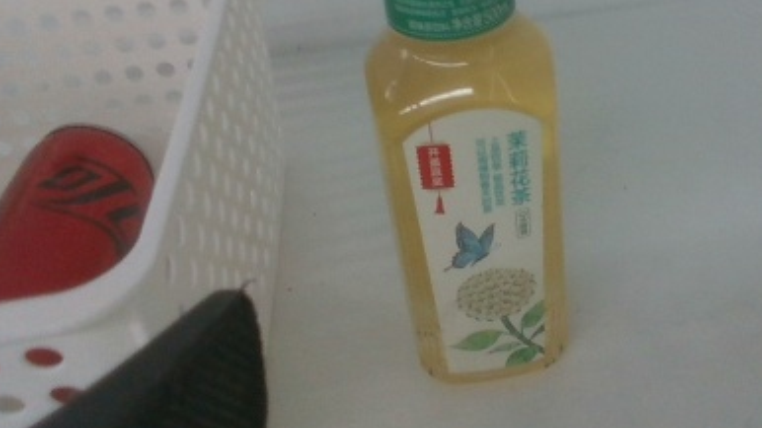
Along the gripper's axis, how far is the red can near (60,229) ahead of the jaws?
Approximately 207 millimetres
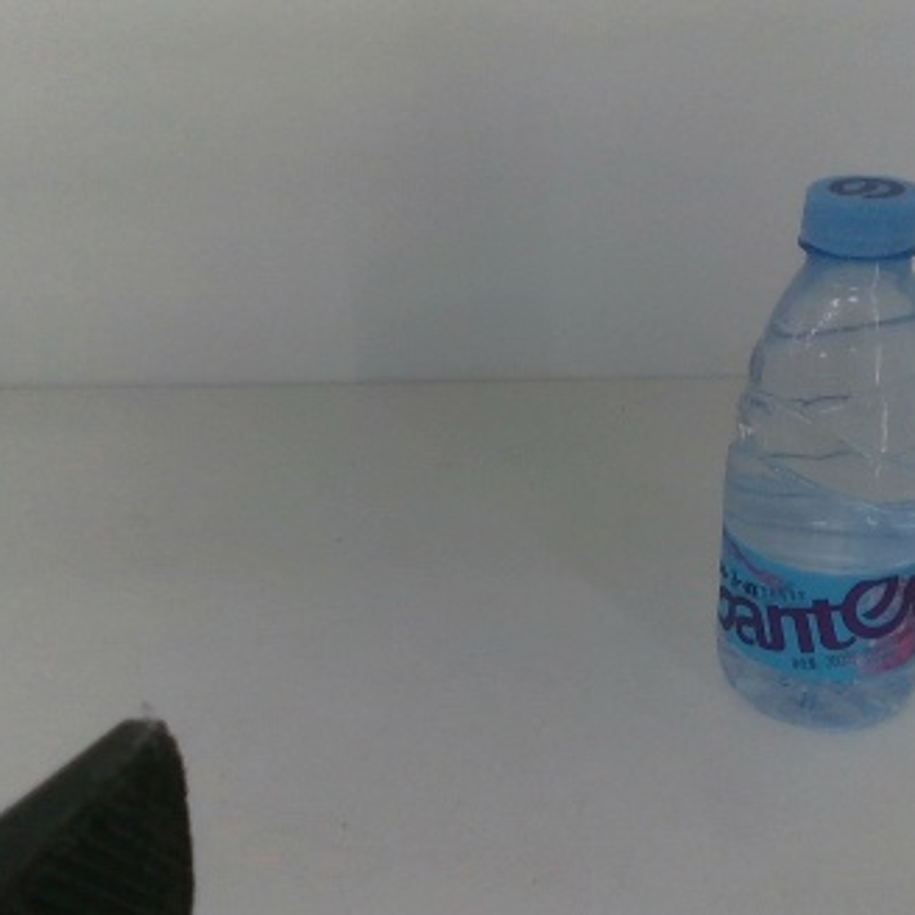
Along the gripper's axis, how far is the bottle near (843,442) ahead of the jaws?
Approximately 244 millimetres
